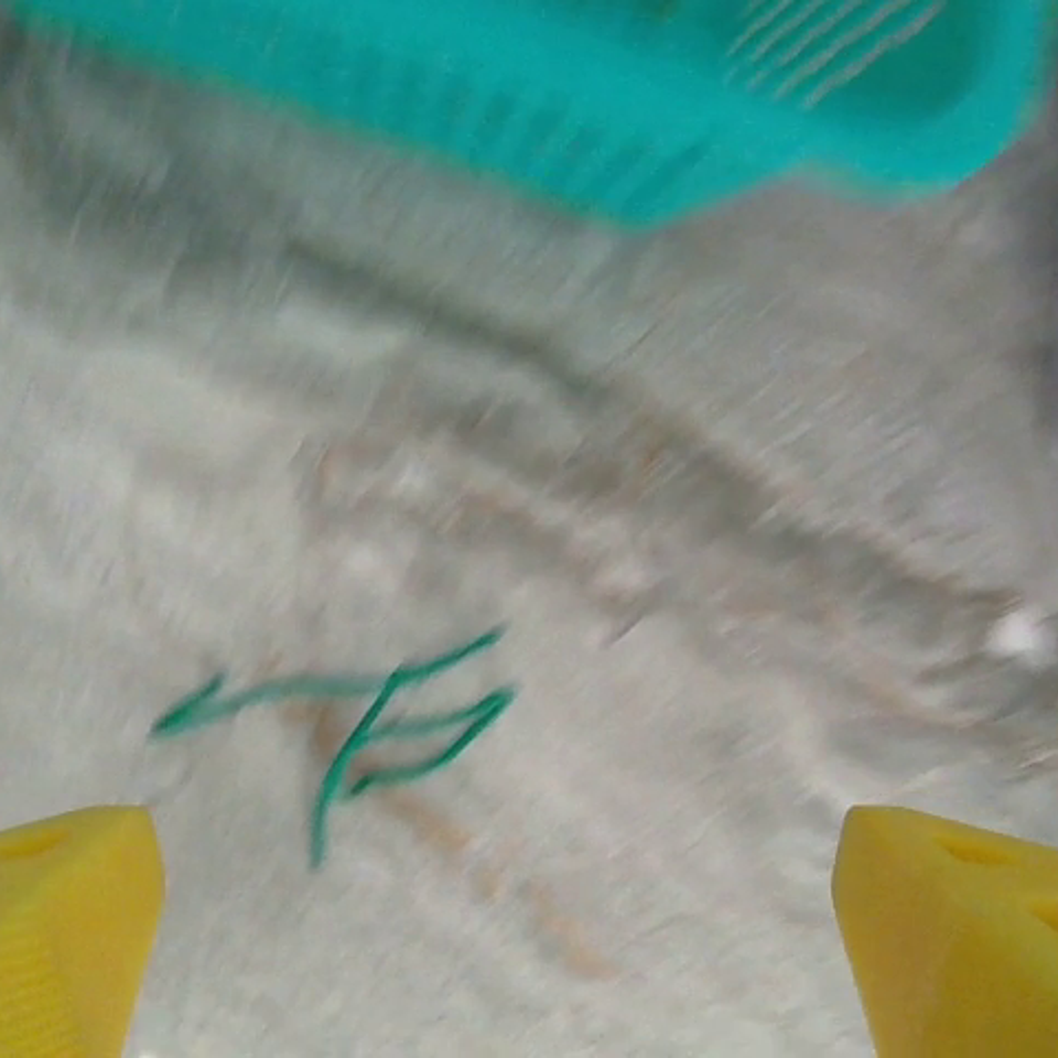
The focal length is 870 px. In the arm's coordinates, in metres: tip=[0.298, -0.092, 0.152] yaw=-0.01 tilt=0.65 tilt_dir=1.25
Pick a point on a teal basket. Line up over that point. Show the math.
Teal basket: at (638, 111)
Spot straight below the gripper: (382, 750)
Gap right in the image: about 0.033 m
Gap up in the image: about 0.113 m
Image right, in the arm's axes = (cos(yaw), sin(yaw)) = (cos(-0.01), sin(-0.01)) = (1.000, -0.010)
Image up, in the arm's axes = (-sin(yaw), cos(yaw)) = (0.010, 1.000)
Move = gap right * image right + gap up * image up = 0.033 * (1.000, -0.010) + 0.113 * (0.010, 1.000) = (0.034, 0.113) m
New position = tip + move = (0.298, -0.092) + (0.034, 0.113) = (0.332, 0.021) m
Length of the move = sqrt(0.034^2 + 0.113^2) = 0.118 m
Lined up before moving (within 0.02 m)? 0.118 >= 0.02, so no
